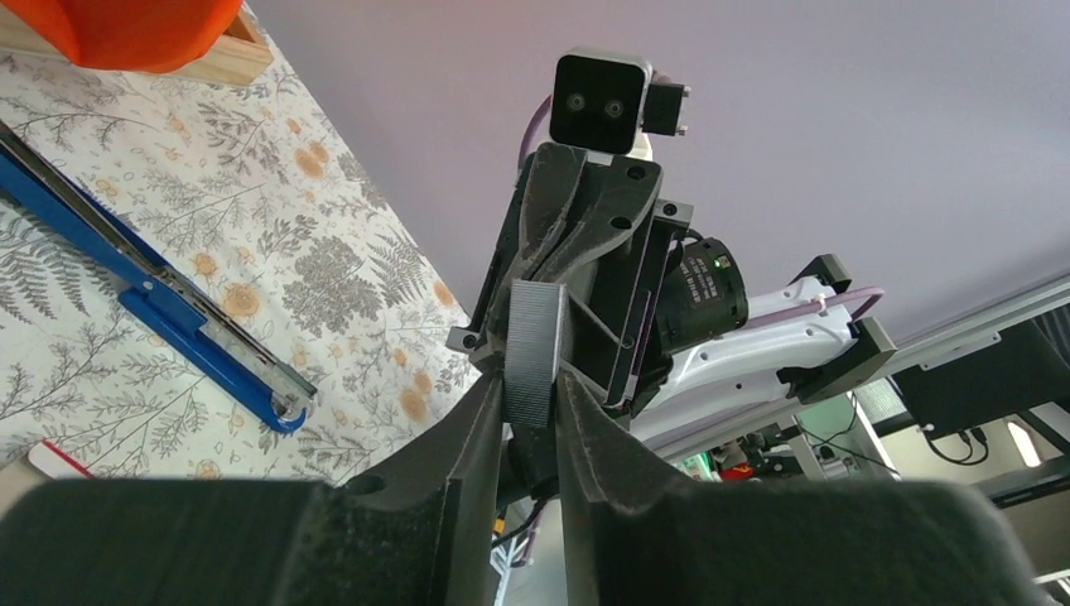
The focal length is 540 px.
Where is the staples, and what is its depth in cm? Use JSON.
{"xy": [534, 347], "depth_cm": 13.4}
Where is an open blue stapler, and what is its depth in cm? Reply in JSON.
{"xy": [164, 316], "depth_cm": 36.7}
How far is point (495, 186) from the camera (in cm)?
77.5
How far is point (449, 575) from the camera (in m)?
0.067
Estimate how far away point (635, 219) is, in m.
0.203
